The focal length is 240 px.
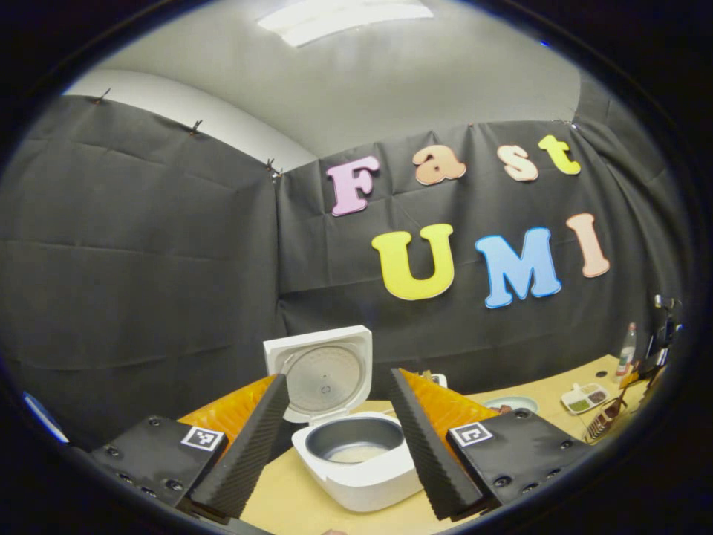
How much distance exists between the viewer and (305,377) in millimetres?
471

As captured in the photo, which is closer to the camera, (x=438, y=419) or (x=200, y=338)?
(x=438, y=419)

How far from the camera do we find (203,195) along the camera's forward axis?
2.798 ft

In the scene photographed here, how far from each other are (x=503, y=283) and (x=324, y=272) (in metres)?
0.80

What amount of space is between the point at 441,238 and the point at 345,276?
46.0 centimetres

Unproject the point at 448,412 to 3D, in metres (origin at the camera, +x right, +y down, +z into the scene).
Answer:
(0.045, 0.075, 0.084)

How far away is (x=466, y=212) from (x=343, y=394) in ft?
2.90

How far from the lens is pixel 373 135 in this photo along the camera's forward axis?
2656mm

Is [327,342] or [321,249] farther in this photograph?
[321,249]

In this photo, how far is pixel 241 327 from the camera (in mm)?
910

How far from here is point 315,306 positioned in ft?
3.58

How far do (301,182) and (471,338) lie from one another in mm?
1280

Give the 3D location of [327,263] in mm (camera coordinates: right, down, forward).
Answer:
(-139, -22, 1117)

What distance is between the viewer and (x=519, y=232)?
794 mm

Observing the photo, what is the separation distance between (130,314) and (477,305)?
4.021ft

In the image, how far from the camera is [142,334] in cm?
49.7

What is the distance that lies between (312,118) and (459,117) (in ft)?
5.86

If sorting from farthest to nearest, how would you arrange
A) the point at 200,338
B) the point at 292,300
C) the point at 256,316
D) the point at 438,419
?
the point at 292,300 > the point at 256,316 > the point at 200,338 > the point at 438,419

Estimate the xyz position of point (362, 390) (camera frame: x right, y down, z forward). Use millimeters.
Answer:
(24, 359, 537)

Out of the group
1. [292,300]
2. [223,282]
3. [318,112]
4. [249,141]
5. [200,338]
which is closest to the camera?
[200,338]

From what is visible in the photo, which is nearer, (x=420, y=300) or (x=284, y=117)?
(x=420, y=300)

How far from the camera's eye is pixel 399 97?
193.7 centimetres

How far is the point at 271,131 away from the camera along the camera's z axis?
7.582 ft
